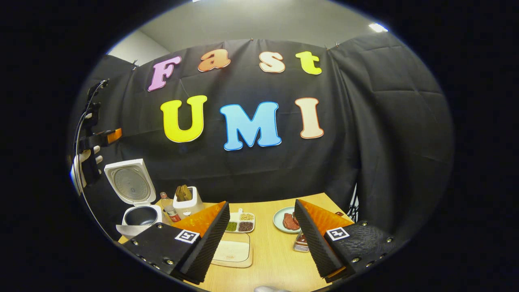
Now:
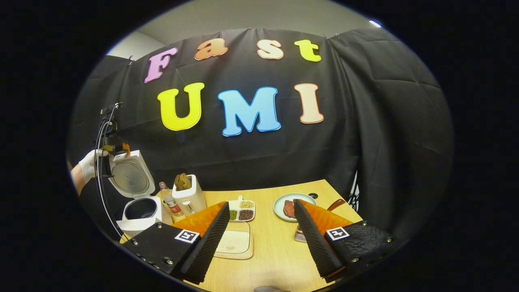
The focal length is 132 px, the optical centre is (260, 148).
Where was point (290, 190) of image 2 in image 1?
[289, 203]
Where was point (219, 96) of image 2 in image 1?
[222, 110]
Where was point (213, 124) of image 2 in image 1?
[214, 138]
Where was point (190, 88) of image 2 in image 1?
[193, 101]
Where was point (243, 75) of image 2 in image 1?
[245, 89]
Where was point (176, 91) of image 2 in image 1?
[179, 102]
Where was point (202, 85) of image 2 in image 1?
[204, 98]
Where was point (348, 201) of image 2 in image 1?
[347, 213]
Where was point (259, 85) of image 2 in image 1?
[261, 100]
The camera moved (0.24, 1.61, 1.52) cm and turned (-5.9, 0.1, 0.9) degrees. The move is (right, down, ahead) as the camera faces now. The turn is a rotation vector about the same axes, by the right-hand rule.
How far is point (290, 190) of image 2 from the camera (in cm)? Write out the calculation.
Same point in image 1: (289, 203)
Lens distortion: too large to triangulate
Estimated depth: about 69.6 cm
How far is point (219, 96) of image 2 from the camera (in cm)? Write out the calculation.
Same point in image 1: (222, 110)
Lens distortion: too large to triangulate
Estimated depth: about 67.3 cm
